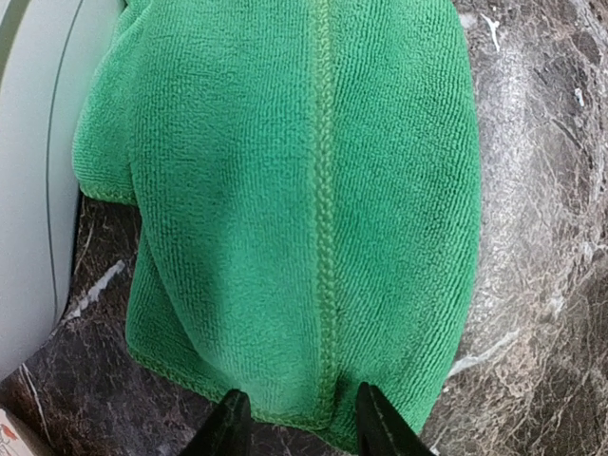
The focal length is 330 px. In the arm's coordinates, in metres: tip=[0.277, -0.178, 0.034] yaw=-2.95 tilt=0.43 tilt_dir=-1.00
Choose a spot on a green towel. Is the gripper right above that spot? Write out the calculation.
Green towel: at (288, 140)
Where the gripper would land: (305, 396)
Gap right in the image ≈ -0.003 m
Gap up in the image ≈ 0.079 m
Image right, in the arm's axes = (cos(yaw), sin(yaw)) = (cos(-2.95), sin(-2.95)) = (-0.982, -0.190)
Image up, in the arm's axes = (-sin(yaw), cos(yaw)) = (0.190, -0.982)
Move = gap right × image right + gap up × image up = -0.003 × (-0.982, -0.190) + 0.079 × (0.190, -0.982) = (0.018, -0.077) m
New position = tip + move = (0.277, -0.178) + (0.018, -0.077) = (0.295, -0.255) m
Length of the move = √(0.018² + (-0.077)²) = 0.079 m
Lined up (within 0.02 m)? 0.079 ≥ 0.02, so no
